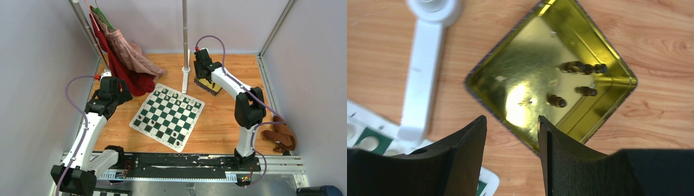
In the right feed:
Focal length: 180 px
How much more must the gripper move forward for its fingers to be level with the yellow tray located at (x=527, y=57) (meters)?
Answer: 0.129 meters.
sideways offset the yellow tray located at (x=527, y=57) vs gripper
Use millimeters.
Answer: 18 millimeters right.
